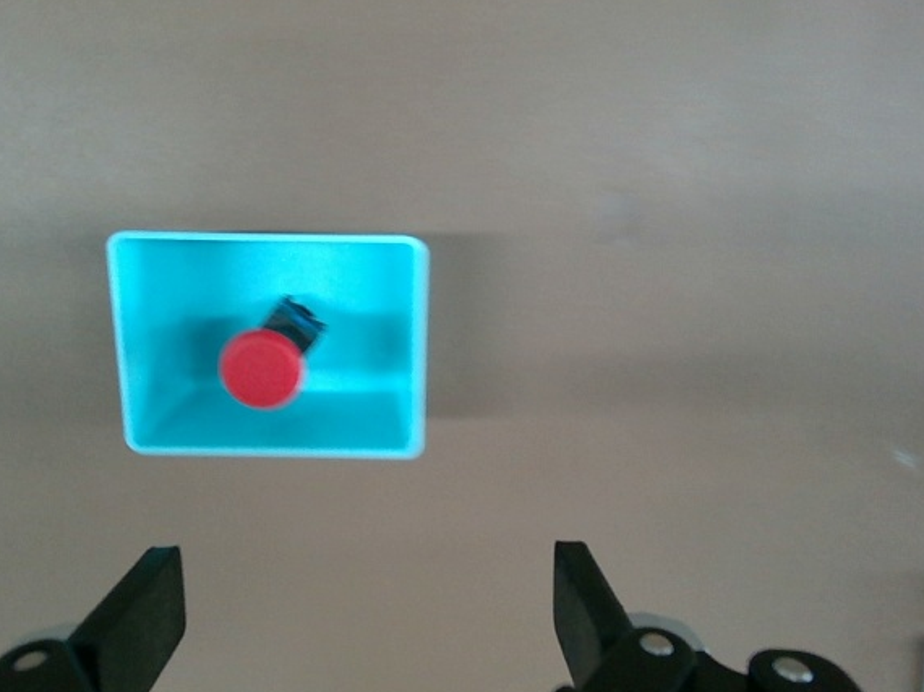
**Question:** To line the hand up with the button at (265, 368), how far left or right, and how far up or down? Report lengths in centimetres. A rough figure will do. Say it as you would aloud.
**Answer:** six centimetres to the left, then three centimetres up

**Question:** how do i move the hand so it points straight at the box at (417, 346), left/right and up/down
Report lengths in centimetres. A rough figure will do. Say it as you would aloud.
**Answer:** one centimetre to the right, then four centimetres up

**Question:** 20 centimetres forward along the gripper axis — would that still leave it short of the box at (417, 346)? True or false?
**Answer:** false

